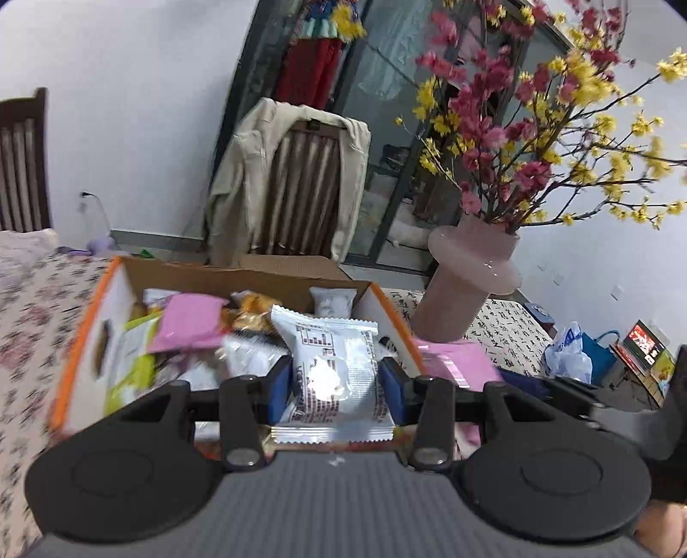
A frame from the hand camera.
(1) Is an orange cardboard box visible?
Solution: Yes.
(2) which of the surface at (549, 145) and the white snack packet at (335, 368) does the camera see from farther away
Answer "None" if you can't see it.
Solution: The surface at (549, 145), I'd say.
(3) What distance is the surface at (409, 176) from the camera at?
Solution: 188.7 cm from the camera.
(4) Which is at less depth: the surface at (227, 198) or the surface at (228, 98)?
Solution: The surface at (227, 198) is closer to the camera.
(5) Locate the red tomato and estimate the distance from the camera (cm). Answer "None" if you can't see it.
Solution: None
